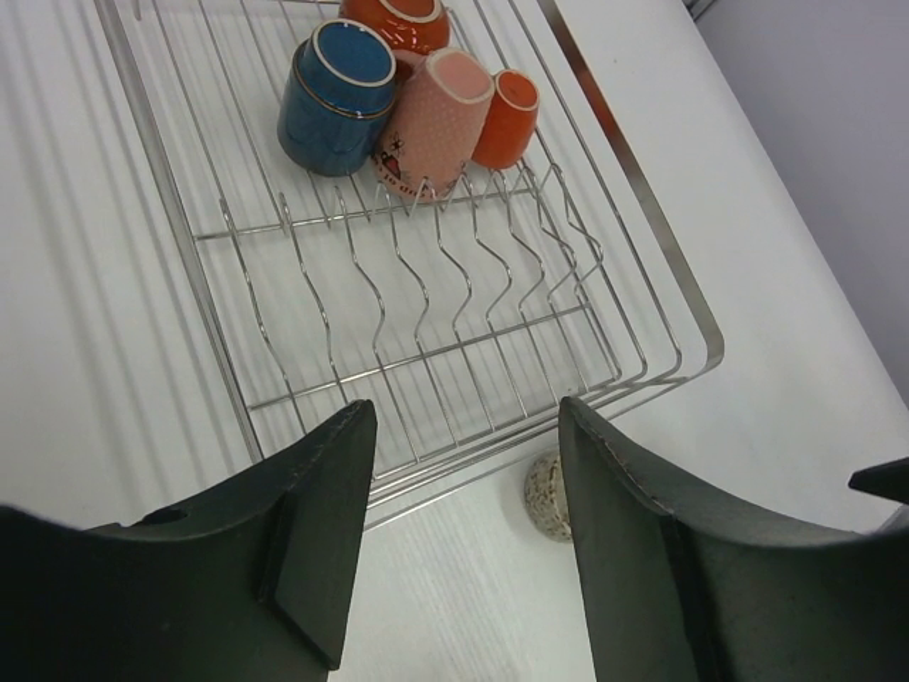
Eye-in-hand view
- Direction to move the dark blue mug so it's aligned with the gripper (right/left, image frame)?
(A) left
(B) right
- B
- i'm wondering: would 400 mm forward take the fingertips past the dark blue mug?
(A) Yes
(B) No
- A
- Hey, how would you shift the pink cup @ (423, 149) so it ends up where the dark blue mug @ (338, 93) is? Use the camera's left/right, up/down and forward/back.
(A) right by 47 mm, up by 19 mm, back by 42 mm
(B) left by 47 mm, up by 19 mm, back by 42 mm
- B
